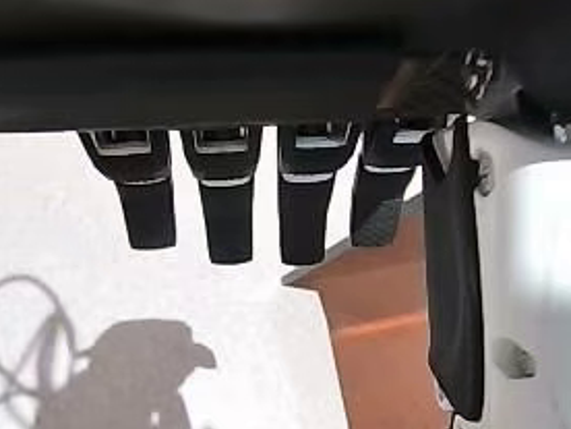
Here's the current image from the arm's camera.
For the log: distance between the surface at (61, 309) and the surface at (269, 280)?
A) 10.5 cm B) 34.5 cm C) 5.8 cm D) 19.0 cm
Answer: D
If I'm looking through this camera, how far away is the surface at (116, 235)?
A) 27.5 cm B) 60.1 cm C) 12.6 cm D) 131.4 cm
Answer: B
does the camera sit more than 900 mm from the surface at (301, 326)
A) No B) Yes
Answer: A
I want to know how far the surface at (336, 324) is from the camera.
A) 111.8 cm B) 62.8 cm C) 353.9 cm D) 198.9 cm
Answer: B
